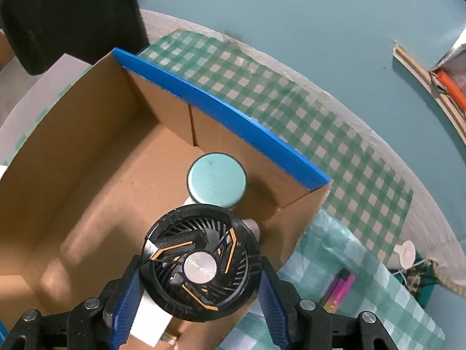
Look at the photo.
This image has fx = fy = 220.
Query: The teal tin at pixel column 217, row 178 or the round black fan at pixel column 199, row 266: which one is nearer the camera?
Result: the round black fan
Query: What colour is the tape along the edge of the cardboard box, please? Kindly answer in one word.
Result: Blue
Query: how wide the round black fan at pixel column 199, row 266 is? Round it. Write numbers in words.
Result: six centimetres
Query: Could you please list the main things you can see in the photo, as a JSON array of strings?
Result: ["open cardboard box", "round black fan", "container with a round lid", "marker", "checked cloth", "gripper fingers"]
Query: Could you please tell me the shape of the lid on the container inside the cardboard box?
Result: The lid is round.
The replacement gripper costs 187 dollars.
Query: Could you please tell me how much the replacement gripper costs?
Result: 187 dollars
